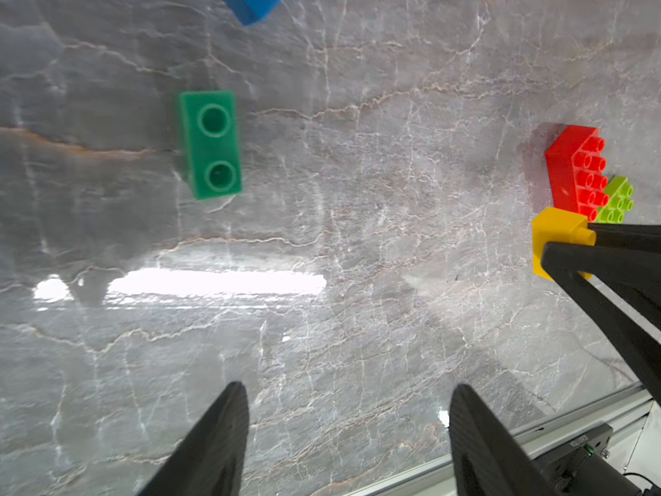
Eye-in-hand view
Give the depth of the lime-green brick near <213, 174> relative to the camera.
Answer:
11 centimeters
